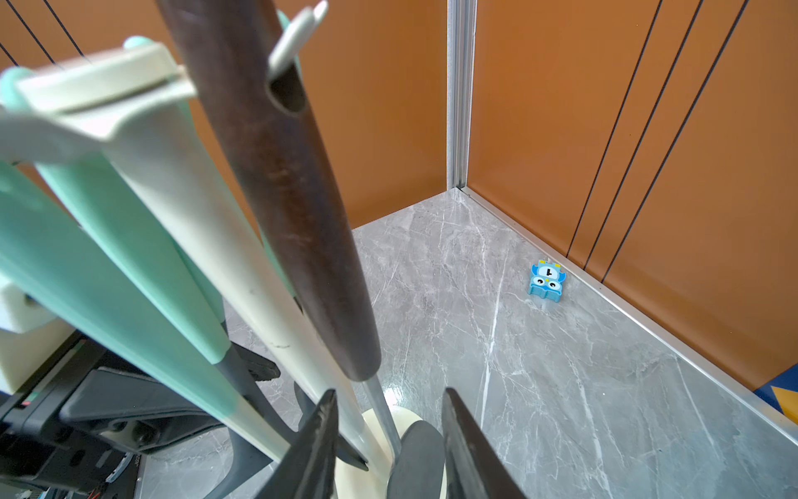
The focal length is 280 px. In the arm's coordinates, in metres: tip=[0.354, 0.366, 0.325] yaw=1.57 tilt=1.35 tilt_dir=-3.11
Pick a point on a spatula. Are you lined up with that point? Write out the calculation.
Spatula: pixel (293, 194)
Going straight down, the gripper lands: below the picture
Gap right in the picture ≈ -0.014 m
Gap up in the picture ≈ 0.011 m
Picture right, in the arm's axes = (cos(yaw), sin(yaw)) = (cos(1.57), sin(1.57)) = (0.001, 1.000)
Picture up, in the arm's axes = (-sin(yaw), cos(yaw)) = (-1.000, 0.001)
Move = gap right × picture right + gap up × picture up = -0.014 × (0.001, 1.000) + 0.011 × (-1.000, 0.001) = (-0.011, -0.014) m
Goal = tip + move = (0.354, 0.366) + (-0.011, -0.014) = (0.343, 0.352) m
Distance to move = √((-0.011)² + (-0.014)²) = 0.018 m
Lined up (within 0.02 m)? 0.018 < 0.02, so yes
